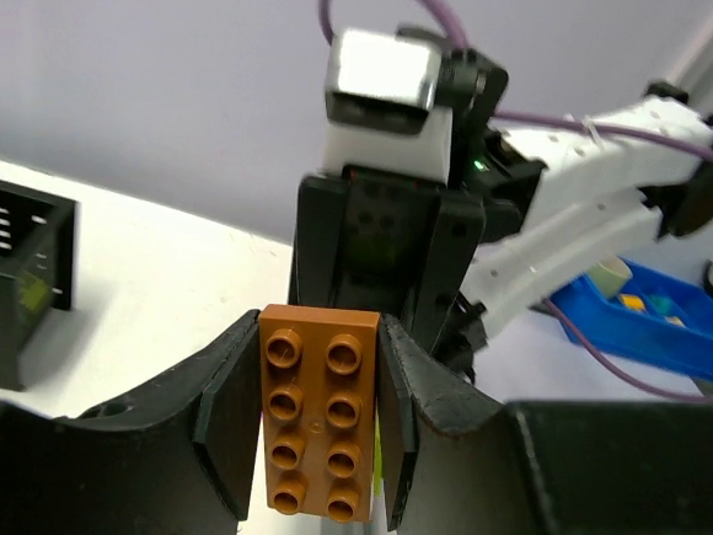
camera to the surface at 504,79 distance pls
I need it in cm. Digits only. 28
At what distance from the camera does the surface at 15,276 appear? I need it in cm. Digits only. 32
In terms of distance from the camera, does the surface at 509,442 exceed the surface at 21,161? no
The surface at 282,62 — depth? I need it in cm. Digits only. 61
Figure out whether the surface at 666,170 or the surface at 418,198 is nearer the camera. surface at 418,198
